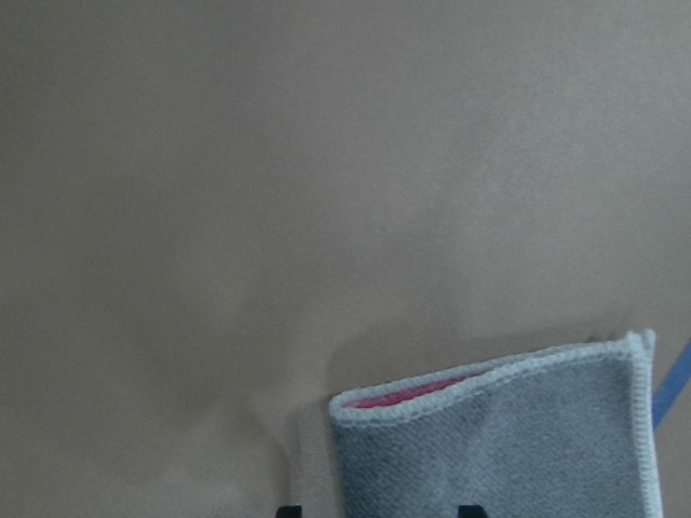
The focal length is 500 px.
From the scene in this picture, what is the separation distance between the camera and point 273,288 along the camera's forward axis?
16.3 cm

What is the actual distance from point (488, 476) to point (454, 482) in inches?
0.51

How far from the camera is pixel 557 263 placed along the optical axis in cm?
18.4

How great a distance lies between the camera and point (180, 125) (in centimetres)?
15.6

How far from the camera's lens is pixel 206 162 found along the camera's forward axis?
0.16m

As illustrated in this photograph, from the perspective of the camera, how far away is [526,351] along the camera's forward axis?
0.597 feet

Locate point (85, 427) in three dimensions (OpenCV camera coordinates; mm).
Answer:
(-79, 51, 152)

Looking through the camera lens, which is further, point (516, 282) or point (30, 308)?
point (516, 282)

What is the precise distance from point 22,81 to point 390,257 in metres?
0.12

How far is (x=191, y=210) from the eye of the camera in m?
0.16

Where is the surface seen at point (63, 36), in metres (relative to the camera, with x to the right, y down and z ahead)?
(-0.084, -0.067, 0.148)

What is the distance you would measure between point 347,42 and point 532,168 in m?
0.08

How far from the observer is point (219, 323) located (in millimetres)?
160

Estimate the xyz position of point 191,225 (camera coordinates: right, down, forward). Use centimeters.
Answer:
(-4.8, -1.1, 15.7)

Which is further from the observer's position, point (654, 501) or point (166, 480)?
point (654, 501)

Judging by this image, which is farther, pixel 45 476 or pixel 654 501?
pixel 654 501

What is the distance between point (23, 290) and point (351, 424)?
0.11 meters

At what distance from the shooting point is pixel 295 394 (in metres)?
0.17

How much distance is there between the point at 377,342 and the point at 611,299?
0.302 ft

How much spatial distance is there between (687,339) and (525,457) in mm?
82

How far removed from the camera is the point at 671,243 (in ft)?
0.64
